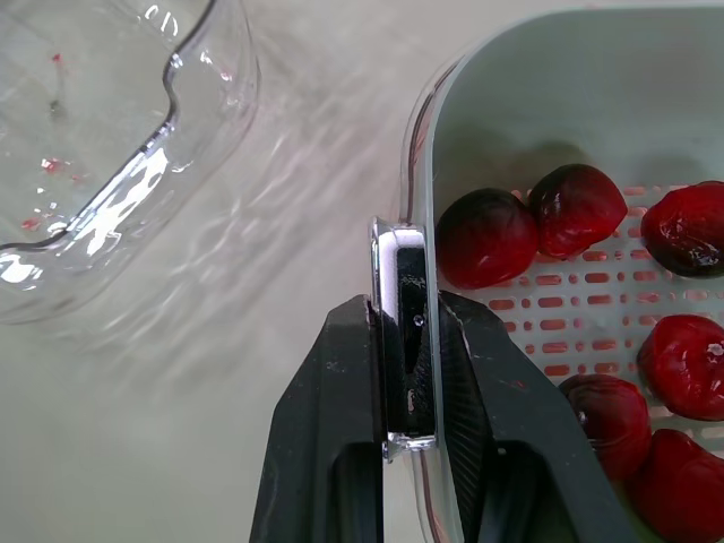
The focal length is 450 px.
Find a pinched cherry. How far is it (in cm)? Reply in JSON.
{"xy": [487, 236], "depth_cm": 12.8}
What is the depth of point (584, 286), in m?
0.149
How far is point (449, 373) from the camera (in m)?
0.077
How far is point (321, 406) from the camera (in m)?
0.062
